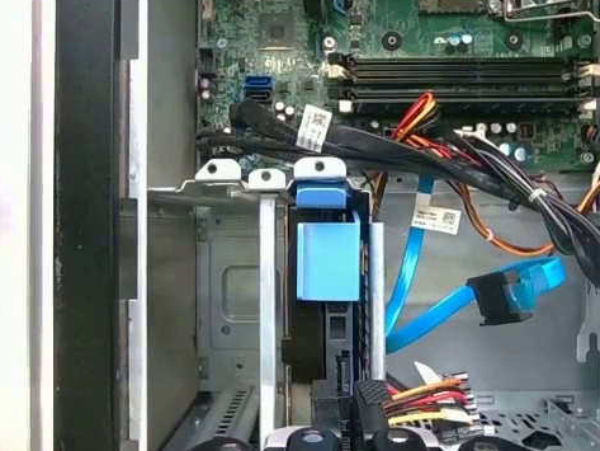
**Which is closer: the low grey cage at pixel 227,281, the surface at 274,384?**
the surface at 274,384

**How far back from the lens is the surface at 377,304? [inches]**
7 in

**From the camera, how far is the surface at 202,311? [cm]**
33 cm

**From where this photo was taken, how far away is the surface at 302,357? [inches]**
7 in

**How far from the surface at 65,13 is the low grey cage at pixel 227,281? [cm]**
20 cm

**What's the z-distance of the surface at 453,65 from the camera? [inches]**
12 in

